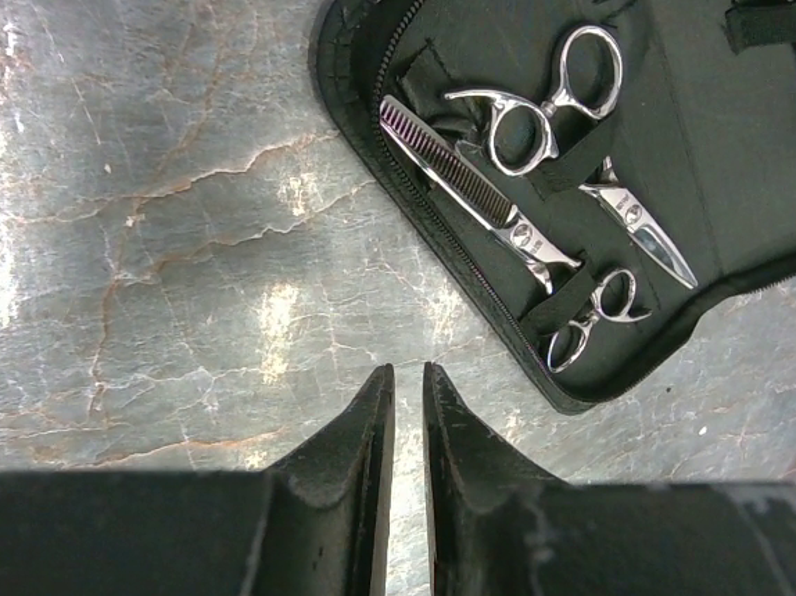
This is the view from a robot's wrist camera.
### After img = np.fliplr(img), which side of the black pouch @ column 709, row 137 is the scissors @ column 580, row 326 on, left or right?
right

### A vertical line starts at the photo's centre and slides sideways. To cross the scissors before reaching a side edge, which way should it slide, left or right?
right

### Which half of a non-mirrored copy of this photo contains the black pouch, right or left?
right

